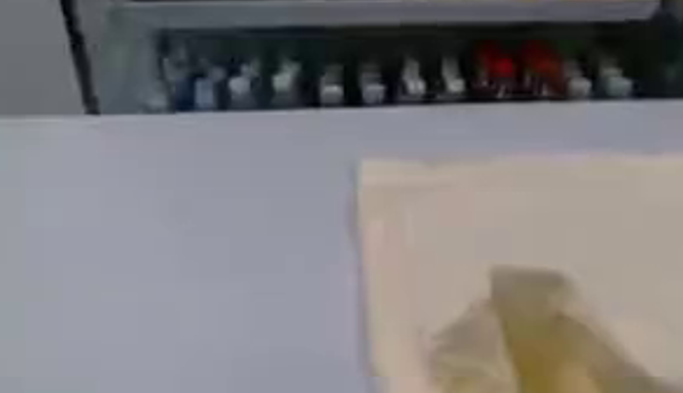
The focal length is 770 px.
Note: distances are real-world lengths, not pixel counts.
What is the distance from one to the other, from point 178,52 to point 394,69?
1.311 ft

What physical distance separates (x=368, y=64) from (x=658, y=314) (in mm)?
1207

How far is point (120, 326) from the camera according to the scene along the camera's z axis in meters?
0.332

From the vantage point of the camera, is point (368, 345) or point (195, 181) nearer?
point (368, 345)

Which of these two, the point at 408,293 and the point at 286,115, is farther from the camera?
the point at 286,115

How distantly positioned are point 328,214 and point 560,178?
0.443 ft

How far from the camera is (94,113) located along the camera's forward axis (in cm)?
128.7

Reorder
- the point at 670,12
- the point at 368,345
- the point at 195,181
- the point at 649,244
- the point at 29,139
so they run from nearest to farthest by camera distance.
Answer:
the point at 368,345 < the point at 649,244 < the point at 195,181 < the point at 29,139 < the point at 670,12

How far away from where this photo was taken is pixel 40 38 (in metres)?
1.997

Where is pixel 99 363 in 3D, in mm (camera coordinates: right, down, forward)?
(-93, 66, 308)

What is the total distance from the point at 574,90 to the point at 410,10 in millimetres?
318

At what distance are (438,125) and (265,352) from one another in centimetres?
27.5

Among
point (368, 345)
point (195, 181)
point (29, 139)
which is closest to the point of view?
point (368, 345)

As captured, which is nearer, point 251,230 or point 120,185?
point 251,230

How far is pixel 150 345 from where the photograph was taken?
31.8 centimetres

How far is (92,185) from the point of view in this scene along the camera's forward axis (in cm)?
47.6

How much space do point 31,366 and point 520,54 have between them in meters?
1.219

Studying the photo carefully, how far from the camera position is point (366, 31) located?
1.485 meters

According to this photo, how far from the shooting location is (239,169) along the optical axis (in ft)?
1.593

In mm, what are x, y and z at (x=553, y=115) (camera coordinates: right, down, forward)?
(152, -57, 549)

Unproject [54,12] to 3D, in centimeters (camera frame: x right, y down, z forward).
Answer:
(-66.3, -42.2, 198.0)

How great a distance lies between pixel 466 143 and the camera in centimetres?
50.8

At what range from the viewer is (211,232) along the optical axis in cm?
41.0
